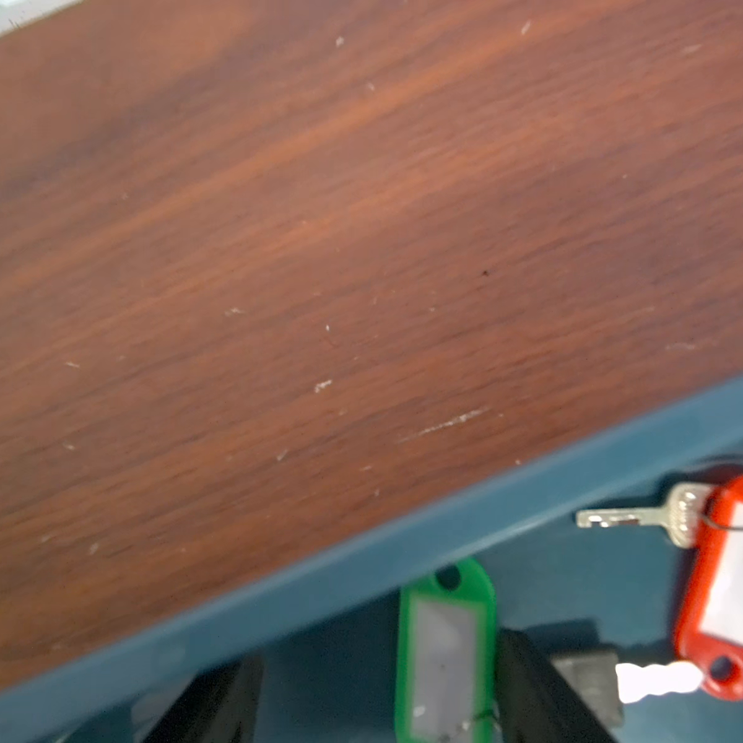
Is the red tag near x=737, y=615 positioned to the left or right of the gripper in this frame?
right

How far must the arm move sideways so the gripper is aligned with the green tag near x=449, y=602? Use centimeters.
right: 1.8

